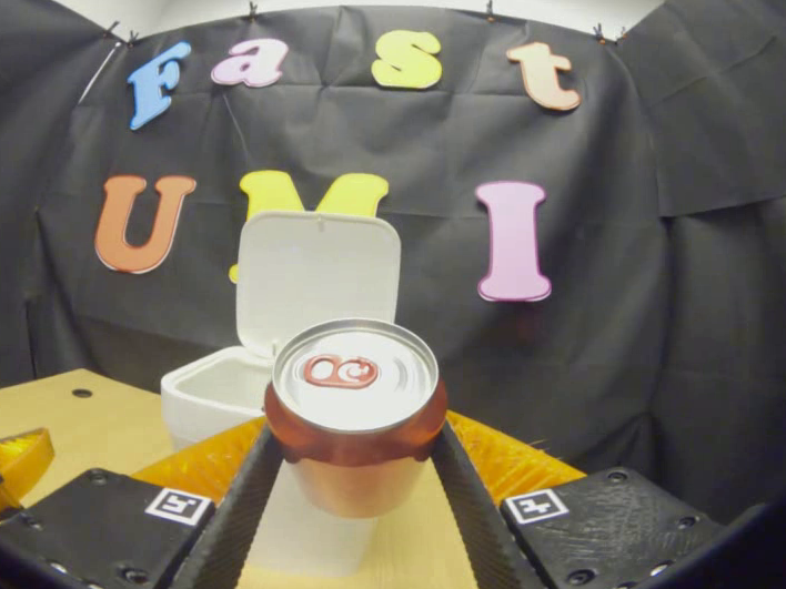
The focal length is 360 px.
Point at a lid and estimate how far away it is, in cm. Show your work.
Pixel: (319, 257)
Opposite edges: (237, 282), (397, 289)
Apparent span = √((397 − 237)² + (289 − 282)²) = 160 px
Actual span ≈ 18.7 cm
Distance from the camera = focal length × actual span / apparent span = 360 × 18.7 / 160 = 42.1 cm
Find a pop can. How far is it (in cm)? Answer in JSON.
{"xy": [353, 399], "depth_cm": 10.3}
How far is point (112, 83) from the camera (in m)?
0.84
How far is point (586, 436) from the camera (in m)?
0.66
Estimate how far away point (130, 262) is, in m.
0.79
